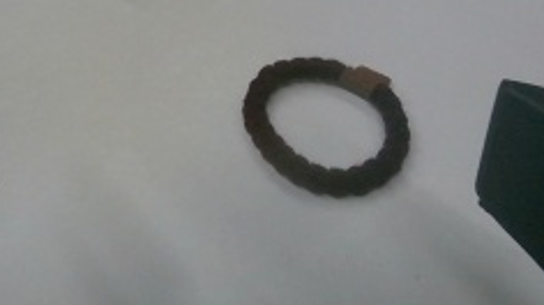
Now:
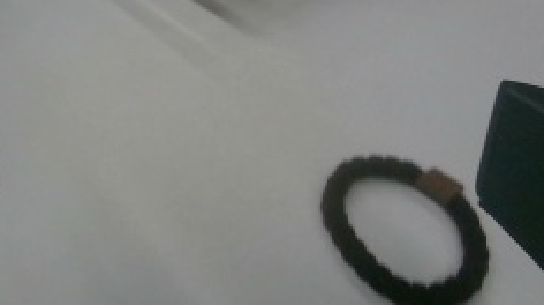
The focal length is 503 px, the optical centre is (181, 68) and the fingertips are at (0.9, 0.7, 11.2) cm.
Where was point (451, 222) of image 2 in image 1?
[375, 112]
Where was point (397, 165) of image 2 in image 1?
[321, 66]
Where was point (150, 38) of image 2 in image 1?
out of view
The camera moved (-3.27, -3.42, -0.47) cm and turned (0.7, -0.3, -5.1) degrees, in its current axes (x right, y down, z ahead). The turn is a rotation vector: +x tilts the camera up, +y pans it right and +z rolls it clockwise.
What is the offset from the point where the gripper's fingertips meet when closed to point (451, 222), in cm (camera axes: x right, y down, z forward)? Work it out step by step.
In image 1: (375, 112)
Lens distortion: small
With the camera's turn undone = (375, 112) rotated by (-0.7, 0.3, 5.1) degrees = (373, 136)
Disparity in y = 136 − 222 = -86 px
Pixels from centre = 136 − 68 = 68 px
Depth = (focal length × move down − pixels from centre × move ahead) / disparity = (503 × (-3.42) − 68 × (-0.47)) / (-86) = (-1720.26 − (-31.96)) / (-86) = -1688.3 / (-86) = 19.6 cm
Right of the camera = (x − centre x) × depth / focal length = (451 − 181) × 19.6 / 503 = 10.5 cm
Down from the camera = (y − centre y) × depth / focal length = (222 − 68) × 19.6 / 503 = 6.0 cm
From the fingertips = (right, down, depth) − fingertips = (10.5, 6.0, 19.6) − (0.9, 0.7, 11.2) = (9.6, 5.3, 8.4) cm
Between the fingers? no
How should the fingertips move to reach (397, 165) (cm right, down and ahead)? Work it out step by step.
In image 1: (321, 66)
Lens distortion: small
With the camera's turn undone = (321, 66) rotated by (-0.7, 0.3, 5.1) degrees = (323, 85)
Disparity in y = 85 − 165 = -80 px
Pixels from centre = 85 − 68 = 17 px
Depth = (focal length × move down − pixels from centre × move ahead) / disparity = (503 × (-3.42) − 17 × (-0.47)) / (-80) = (-1720.26 − (-7.99)) / (-80) = -1712.27 / (-80) = 21.4 cm
Right of the camera = (x − centre x) × depth / focal length = (397 − 181) × 21.4 / 503 = 9.2 cm
Down from the camera = (y − centre y) × depth / focal length = (165 − 68) × 21.4 / 503 = 4.1 cm
From the fingertips = (right, down, depth) − fingertips = (9.2, 4.1, 21.4) − (0.9, 0.7, 11.2) = (8.3, 3.4, 10.2) cm
Between the fingers? no
